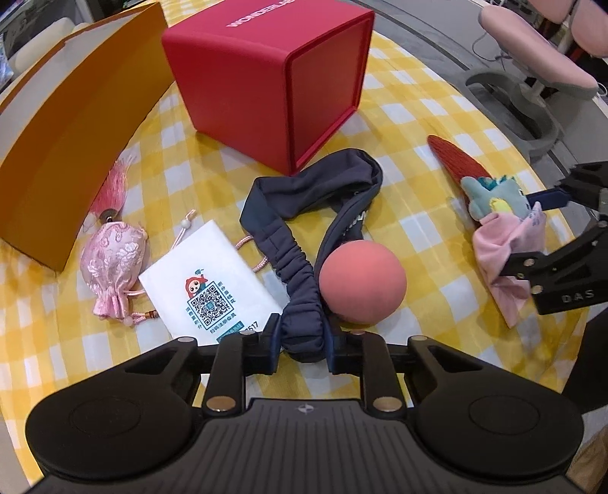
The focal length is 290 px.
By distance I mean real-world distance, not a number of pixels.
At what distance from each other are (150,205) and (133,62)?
0.16 m

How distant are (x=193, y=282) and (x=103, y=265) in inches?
2.87

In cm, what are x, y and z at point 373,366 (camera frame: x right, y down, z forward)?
(2.0, 3.3, 7.5)

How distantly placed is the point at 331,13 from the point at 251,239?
17.0cm

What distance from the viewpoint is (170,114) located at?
25.3 cm

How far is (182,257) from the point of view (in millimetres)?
174

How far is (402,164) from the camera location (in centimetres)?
22.5

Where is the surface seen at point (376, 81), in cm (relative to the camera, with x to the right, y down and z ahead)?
(8.0, -19.3, 27.0)

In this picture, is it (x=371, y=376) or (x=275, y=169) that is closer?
(x=371, y=376)

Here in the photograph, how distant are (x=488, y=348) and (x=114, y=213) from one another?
311mm

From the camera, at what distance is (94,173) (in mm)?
207

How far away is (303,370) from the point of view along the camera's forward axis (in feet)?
0.54

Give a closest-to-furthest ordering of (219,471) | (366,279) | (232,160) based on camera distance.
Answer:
(219,471) → (366,279) → (232,160)

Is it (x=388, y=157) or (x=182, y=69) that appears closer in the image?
(x=182, y=69)

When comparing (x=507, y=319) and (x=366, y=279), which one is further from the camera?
(x=507, y=319)

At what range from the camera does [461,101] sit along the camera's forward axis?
0.865 ft

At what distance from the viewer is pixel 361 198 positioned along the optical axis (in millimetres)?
187

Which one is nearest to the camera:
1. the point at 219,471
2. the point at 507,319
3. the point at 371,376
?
the point at 219,471

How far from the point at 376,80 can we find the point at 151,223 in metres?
0.27

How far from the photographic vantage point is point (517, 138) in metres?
0.65

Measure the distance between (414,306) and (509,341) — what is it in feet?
0.29

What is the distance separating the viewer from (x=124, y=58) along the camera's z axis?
187 millimetres

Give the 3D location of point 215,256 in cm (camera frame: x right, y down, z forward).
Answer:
(-5.7, 0.2, 17.6)
